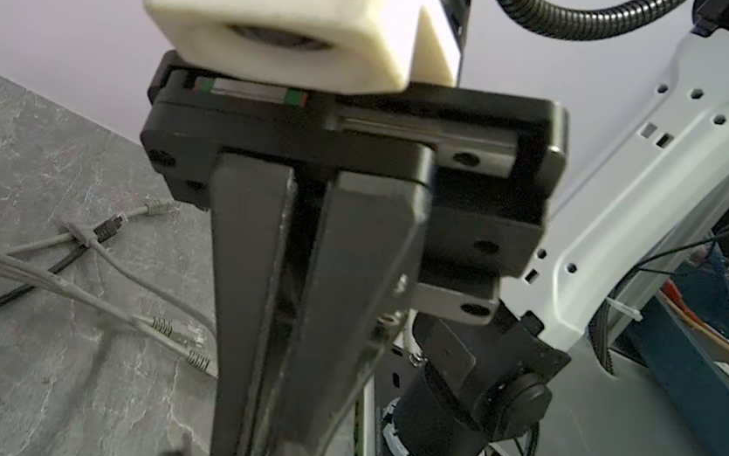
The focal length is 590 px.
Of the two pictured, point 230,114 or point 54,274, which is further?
point 54,274

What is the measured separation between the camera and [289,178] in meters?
0.133

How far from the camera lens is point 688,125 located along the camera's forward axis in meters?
0.392

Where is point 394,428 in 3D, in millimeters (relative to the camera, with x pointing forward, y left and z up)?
(478, -15, -136)

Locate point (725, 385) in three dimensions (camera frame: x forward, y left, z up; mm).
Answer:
(698, -333, -135)

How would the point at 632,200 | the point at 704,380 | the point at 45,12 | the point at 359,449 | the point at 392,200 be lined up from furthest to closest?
the point at 704,380 > the point at 45,12 > the point at 359,449 > the point at 632,200 > the point at 392,200

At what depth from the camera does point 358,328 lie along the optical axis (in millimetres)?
127

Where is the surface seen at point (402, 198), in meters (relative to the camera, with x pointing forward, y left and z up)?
(0.129, -0.007, 0.006)

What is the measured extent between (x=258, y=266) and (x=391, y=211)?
30 mm

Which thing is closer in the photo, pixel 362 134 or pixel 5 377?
pixel 362 134

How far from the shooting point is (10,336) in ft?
1.199

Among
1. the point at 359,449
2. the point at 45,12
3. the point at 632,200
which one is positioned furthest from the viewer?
the point at 45,12

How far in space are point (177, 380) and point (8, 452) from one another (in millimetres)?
126

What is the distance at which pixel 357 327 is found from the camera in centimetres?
12.7

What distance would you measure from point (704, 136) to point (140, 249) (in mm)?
406

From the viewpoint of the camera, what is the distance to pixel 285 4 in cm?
6.5

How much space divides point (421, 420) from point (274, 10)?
1.384ft

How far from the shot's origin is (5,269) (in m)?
0.399

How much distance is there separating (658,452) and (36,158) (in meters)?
0.655

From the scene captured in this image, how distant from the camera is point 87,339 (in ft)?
1.313

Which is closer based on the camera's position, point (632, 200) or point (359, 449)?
point (632, 200)

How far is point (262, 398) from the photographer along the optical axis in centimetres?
13.0

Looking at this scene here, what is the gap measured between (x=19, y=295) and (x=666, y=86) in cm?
44.6
